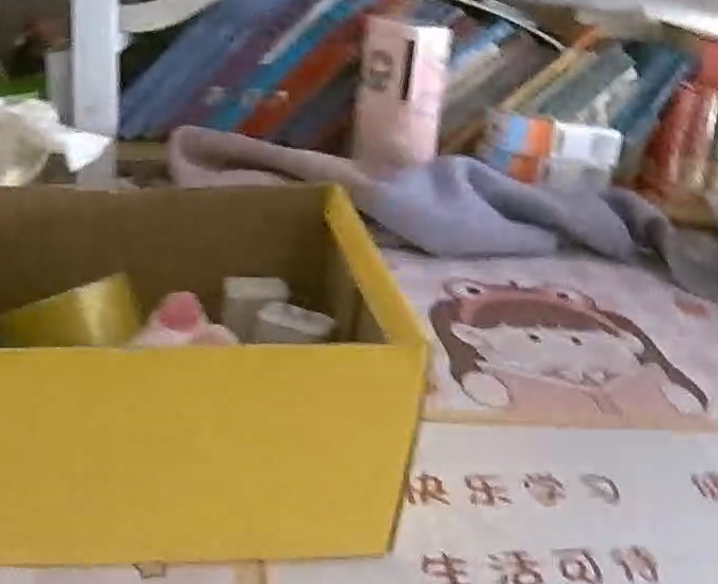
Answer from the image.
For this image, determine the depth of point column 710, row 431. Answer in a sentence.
The camera is 52.2 centimetres from point column 710, row 431.
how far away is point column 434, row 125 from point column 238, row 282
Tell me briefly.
approx 37.3 centimetres
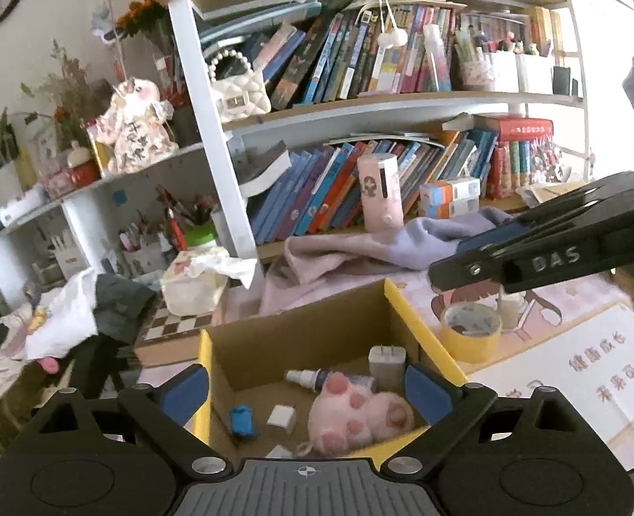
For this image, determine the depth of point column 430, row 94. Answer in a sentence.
The camera is 60.7 centimetres from point column 430, row 94.
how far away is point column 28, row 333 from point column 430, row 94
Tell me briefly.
approx 98.0 centimetres
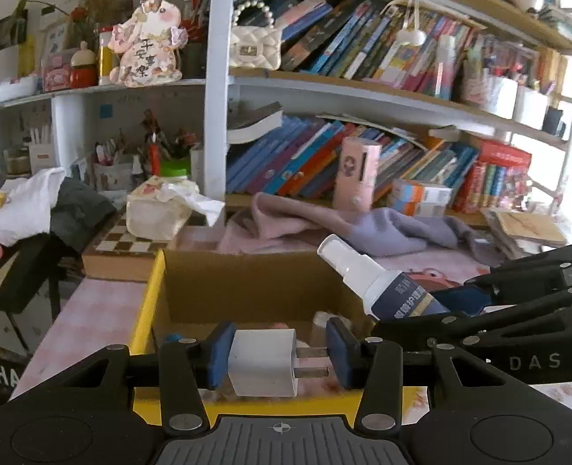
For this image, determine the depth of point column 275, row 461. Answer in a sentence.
The camera is 4.8 centimetres from point column 275, row 461.
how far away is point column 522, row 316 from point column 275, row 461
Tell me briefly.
approx 11.5 centimetres
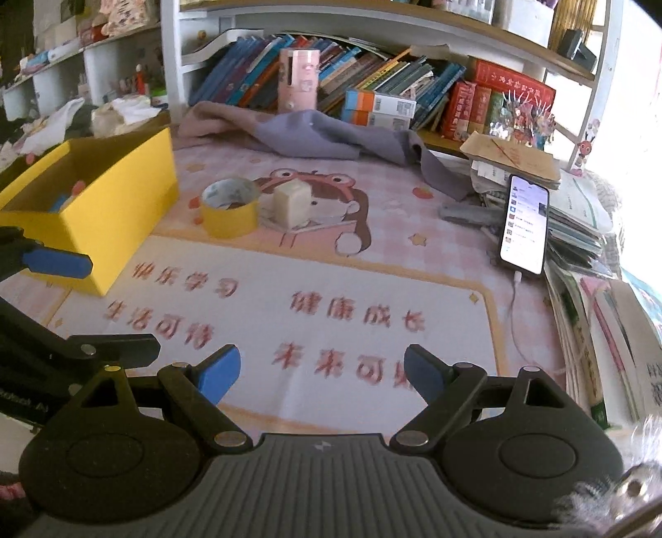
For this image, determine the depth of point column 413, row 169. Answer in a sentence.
The camera is 55.1 centimetres from point column 413, row 169.
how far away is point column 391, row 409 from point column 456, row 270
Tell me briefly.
approx 20.4 centimetres
